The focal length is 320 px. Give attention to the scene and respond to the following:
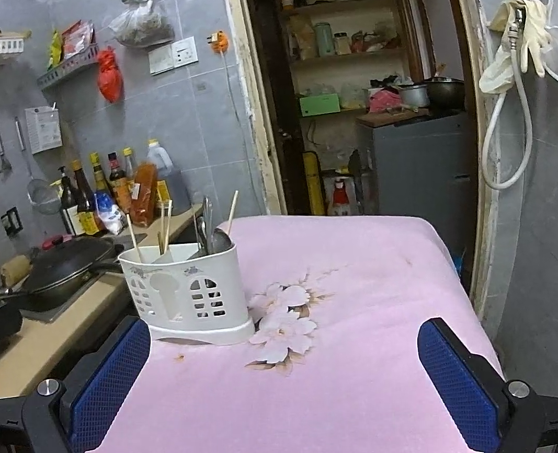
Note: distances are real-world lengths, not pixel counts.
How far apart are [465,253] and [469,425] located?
137.9 centimetres

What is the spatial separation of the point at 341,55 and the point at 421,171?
3.709 feet

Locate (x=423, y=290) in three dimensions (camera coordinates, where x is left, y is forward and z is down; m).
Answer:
(-0.210, 0.427, 0.092)

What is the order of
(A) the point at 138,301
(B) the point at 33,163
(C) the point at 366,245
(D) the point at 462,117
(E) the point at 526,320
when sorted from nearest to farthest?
(A) the point at 138,301
(C) the point at 366,245
(E) the point at 526,320
(B) the point at 33,163
(D) the point at 462,117

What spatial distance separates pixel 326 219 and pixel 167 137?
619 millimetres

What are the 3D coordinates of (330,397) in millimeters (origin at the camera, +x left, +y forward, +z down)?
(-55, 304, 182)

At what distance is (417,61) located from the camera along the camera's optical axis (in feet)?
5.697

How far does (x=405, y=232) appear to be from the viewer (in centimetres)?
60.1

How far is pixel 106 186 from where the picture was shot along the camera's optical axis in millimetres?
1021

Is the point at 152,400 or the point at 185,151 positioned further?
the point at 185,151

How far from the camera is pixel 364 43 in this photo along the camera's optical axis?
1866mm

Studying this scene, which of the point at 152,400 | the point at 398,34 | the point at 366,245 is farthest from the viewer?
the point at 398,34

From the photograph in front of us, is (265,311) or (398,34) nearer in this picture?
(265,311)

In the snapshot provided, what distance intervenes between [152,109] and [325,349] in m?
0.936

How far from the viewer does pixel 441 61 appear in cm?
146.0

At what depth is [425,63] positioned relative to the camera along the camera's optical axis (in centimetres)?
171.7

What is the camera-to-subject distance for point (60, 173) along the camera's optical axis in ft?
3.266

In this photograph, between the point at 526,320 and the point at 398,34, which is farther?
the point at 398,34

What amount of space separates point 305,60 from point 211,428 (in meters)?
2.142

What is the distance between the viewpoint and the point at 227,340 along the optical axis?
16.20 inches

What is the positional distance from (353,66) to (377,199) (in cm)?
116.5

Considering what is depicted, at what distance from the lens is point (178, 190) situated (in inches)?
39.26

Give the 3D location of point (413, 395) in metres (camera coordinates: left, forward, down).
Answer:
(-0.138, 0.277, 0.174)
